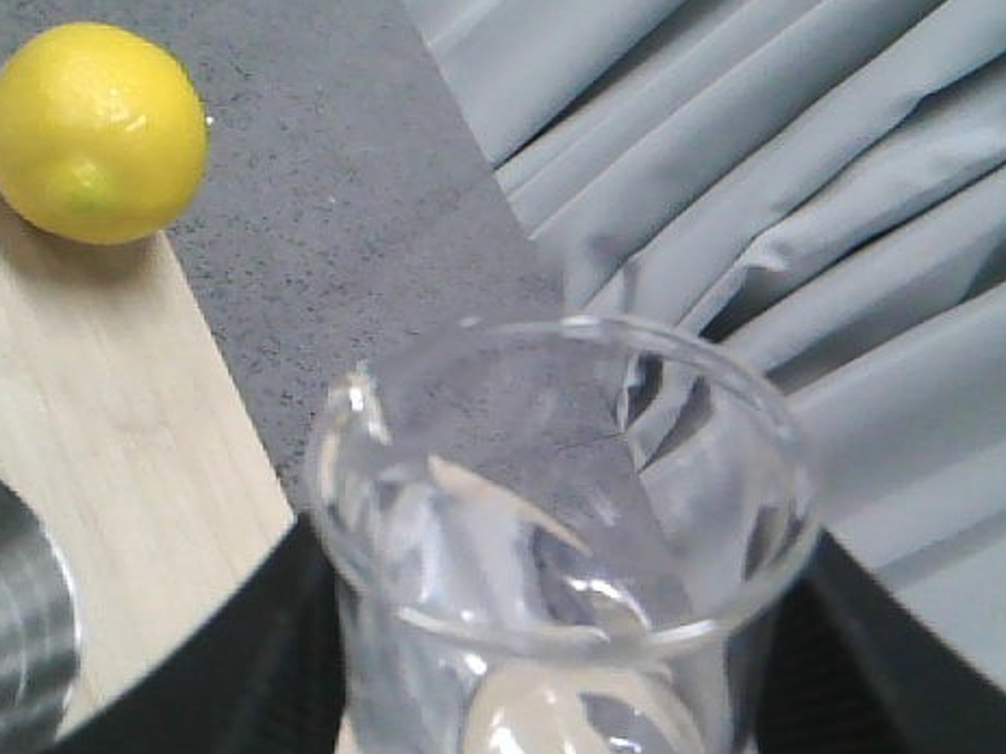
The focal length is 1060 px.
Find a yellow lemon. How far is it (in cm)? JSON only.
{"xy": [92, 133], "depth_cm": 30.9}
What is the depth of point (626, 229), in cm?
68.4
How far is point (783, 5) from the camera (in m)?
0.625
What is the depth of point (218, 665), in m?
0.082
